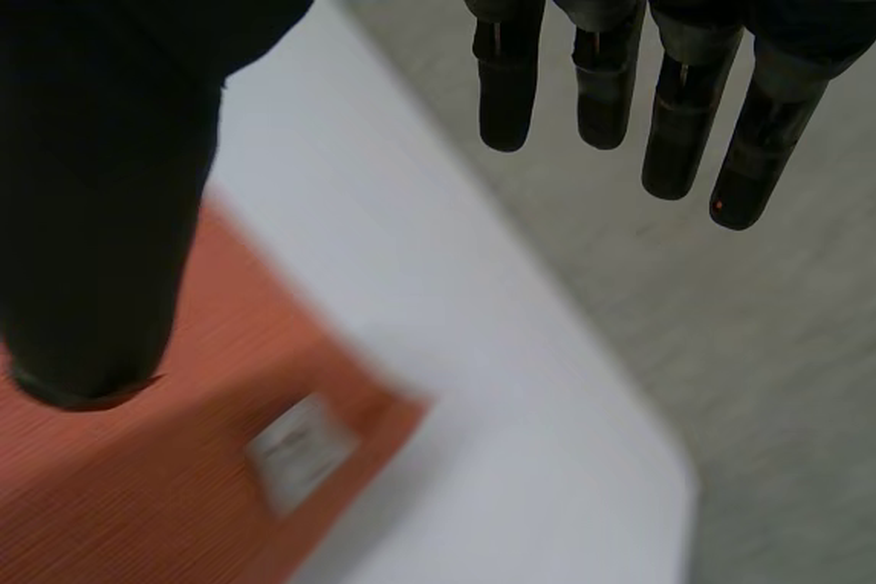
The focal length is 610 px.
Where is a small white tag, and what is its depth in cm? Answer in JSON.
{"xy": [297, 451], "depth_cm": 25.5}
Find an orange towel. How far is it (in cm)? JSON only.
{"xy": [144, 541], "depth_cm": 19.7}
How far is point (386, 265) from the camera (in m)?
0.38
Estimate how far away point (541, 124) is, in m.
0.59
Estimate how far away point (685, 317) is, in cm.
60.3
